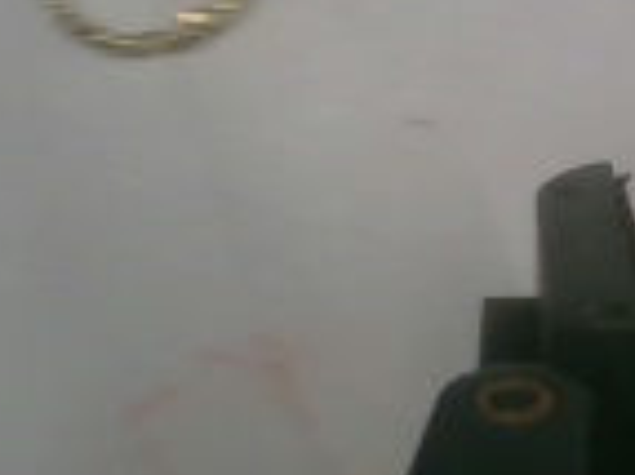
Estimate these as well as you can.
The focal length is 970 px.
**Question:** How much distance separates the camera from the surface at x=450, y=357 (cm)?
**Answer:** Approximately 14.9 cm.

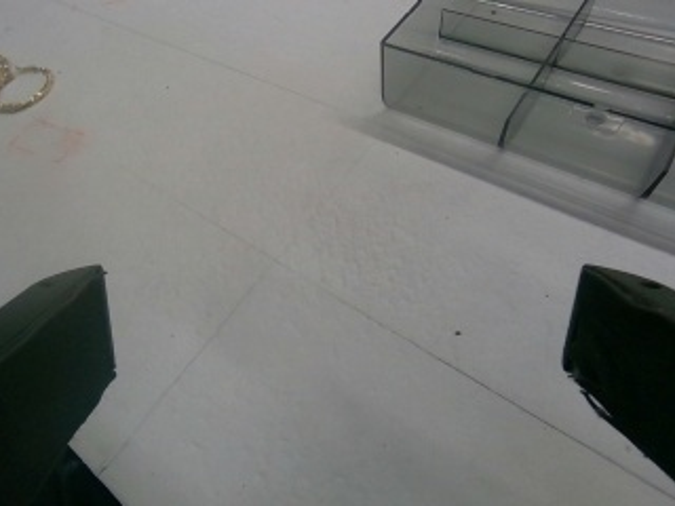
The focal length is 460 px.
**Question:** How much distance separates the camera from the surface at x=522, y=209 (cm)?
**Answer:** Approximately 20.7 cm.

